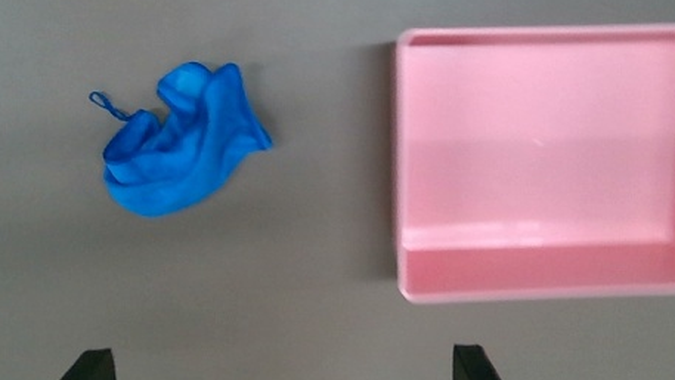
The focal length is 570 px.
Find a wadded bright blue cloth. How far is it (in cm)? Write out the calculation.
Location: (166, 164)
Edges: (105, 160), (254, 114)
Span in pixels = sqrt((254 - 105)^2 + (160 - 114)^2) = 156 px
Physical span: about 15.4 cm
Depth = focal length * physical span / span in pixels = 570 * 15.4 / 156 = 56.3 cm
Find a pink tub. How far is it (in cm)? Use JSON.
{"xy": [576, 161], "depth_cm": 59.7}
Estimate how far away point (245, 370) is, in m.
0.65
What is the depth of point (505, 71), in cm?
57.7
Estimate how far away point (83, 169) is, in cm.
59.7
